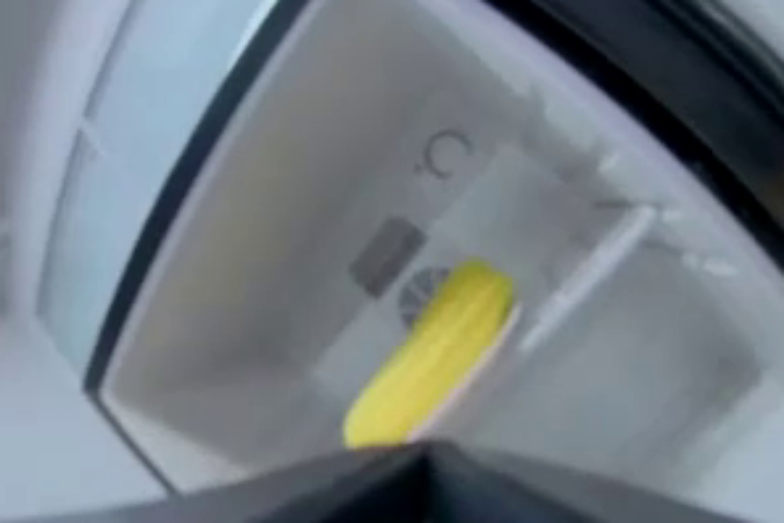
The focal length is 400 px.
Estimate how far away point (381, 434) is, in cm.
23.7
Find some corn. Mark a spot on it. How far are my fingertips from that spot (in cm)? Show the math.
Where the fingertips would meet: at (397, 439), depth ≈ 10.7 cm
Corn: at (431, 349), depth ≈ 23.5 cm
Forward = object depth - fingertip depth = 23.5 - 10.7 = 12.8 cm
Right of the fingertips ≈ 1.2 cm
Down from the fingertips ≈ 0.6 cm
Distance = sqrt(forward^2 + right^2 + down^2) = sqrt(12.8^2 + 1.2^2 + 0.6^2) = 12.9 cm
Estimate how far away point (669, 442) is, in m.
0.313
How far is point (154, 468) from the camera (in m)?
0.249
